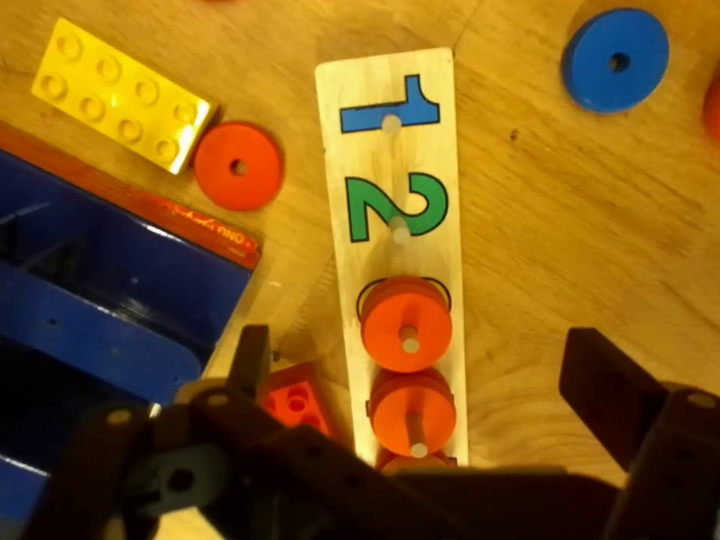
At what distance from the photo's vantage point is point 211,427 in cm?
10.5

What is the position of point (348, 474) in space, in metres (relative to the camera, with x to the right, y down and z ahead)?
(-0.002, 0.032, 0.086)

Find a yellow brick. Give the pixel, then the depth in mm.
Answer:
[121,97], 206 mm

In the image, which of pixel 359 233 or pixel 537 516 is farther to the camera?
pixel 359 233

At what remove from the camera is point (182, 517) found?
290mm

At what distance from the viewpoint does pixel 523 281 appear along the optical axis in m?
0.25

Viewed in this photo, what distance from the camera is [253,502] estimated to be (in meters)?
0.10

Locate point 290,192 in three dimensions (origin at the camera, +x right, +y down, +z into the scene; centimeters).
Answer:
(-3.0, -3.4, 23.8)

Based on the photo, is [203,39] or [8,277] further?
[203,39]

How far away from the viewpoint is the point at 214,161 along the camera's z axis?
22.3 centimetres

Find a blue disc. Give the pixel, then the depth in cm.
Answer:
(617,61), 22.5 cm

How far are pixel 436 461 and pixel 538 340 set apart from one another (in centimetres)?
7.3

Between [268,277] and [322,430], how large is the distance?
74 millimetres

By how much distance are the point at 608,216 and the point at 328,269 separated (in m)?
0.12

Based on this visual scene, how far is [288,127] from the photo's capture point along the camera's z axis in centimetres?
23.0

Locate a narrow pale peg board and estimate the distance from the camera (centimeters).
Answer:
(367,154), 22.5 centimeters

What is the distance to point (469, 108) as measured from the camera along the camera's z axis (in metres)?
0.23

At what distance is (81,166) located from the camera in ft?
0.74

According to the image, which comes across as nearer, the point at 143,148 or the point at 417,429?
the point at 143,148

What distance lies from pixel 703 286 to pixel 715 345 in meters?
0.03
